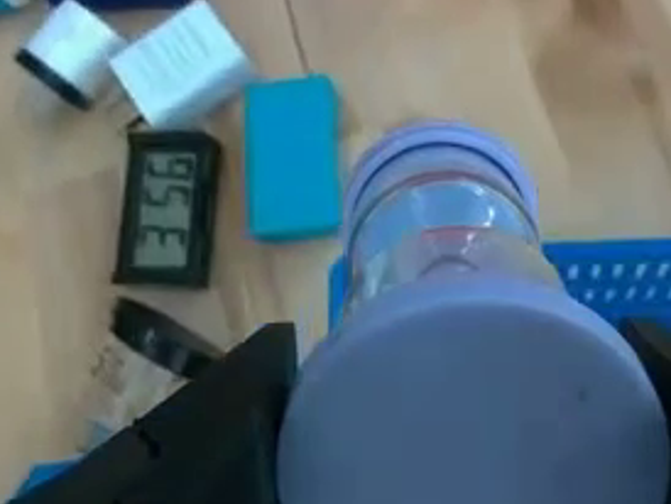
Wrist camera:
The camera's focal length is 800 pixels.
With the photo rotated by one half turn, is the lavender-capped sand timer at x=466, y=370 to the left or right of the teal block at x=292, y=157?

left

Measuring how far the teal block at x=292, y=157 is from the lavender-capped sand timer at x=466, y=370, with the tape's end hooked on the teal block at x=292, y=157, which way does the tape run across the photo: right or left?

right

